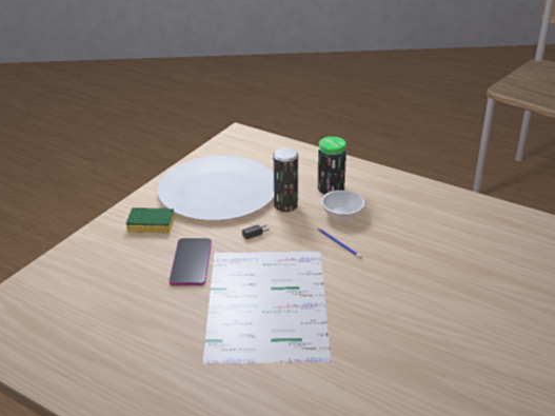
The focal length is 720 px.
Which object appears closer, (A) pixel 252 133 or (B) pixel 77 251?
(B) pixel 77 251

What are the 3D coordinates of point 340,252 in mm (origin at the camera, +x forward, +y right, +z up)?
(1427, 125, -88)

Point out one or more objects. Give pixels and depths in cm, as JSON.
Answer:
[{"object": "sponge", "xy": [150, 220], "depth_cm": 148.2}, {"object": "plate", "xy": [217, 187], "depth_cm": 162.2}, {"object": "can", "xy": [285, 179], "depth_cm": 149.2}]

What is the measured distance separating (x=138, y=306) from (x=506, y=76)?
6.407ft

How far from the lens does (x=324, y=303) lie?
1300 millimetres

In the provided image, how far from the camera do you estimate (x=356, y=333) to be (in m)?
1.237

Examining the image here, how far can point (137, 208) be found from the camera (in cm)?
152.1

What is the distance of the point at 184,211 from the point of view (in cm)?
153.0

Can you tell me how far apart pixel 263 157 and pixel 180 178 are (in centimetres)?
21.8

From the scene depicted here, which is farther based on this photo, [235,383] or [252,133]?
[252,133]

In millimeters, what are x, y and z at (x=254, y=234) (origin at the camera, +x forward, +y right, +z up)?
(1461, -47, -53)

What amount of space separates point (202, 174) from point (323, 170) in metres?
0.297

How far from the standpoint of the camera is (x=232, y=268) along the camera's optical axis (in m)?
1.389

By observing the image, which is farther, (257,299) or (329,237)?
(329,237)

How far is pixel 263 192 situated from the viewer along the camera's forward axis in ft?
5.222

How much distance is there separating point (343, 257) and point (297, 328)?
0.219 metres

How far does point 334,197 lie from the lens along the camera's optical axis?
1.553 m

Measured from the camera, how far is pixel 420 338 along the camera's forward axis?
1.225 metres
